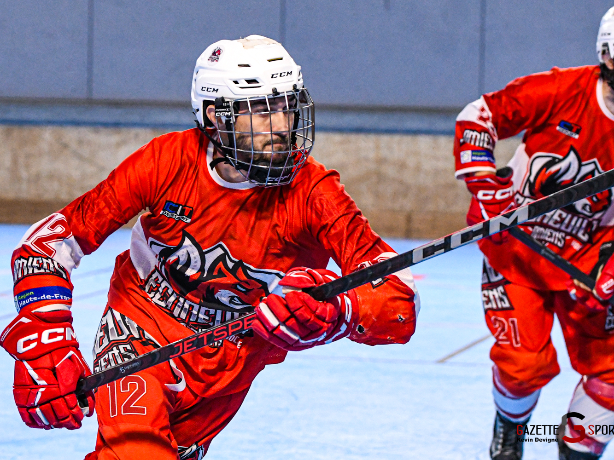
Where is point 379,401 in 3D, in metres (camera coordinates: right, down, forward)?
(0.35, 0.82, 7.84)

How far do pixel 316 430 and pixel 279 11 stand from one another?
1240cm

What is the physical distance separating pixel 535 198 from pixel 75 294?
6429 mm

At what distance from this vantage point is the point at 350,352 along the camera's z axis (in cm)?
977

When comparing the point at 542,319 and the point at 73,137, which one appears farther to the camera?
the point at 73,137

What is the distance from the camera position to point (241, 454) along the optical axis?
21.4ft

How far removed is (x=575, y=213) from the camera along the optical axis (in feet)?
21.3

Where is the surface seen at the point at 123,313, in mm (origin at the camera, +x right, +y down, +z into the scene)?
(-550, 251, 4897)

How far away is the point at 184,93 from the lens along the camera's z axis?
1929 cm

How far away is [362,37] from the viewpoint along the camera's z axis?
1868 centimetres

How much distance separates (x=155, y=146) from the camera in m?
4.72

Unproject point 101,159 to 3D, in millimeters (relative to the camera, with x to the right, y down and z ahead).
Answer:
(-2421, -833, 19230)

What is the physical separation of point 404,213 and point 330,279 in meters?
14.5

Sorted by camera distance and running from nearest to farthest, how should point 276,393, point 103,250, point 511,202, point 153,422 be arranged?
1. point 153,422
2. point 511,202
3. point 276,393
4. point 103,250

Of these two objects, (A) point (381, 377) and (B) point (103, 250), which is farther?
(B) point (103, 250)

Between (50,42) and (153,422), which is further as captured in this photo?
(50,42)

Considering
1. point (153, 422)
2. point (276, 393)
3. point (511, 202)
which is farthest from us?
point (276, 393)

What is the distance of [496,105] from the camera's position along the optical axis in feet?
21.3

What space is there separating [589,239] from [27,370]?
118 inches

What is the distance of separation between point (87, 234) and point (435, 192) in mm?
14007

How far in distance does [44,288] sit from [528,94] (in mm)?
2680

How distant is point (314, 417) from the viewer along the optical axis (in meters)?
7.34

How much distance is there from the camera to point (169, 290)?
4.85m
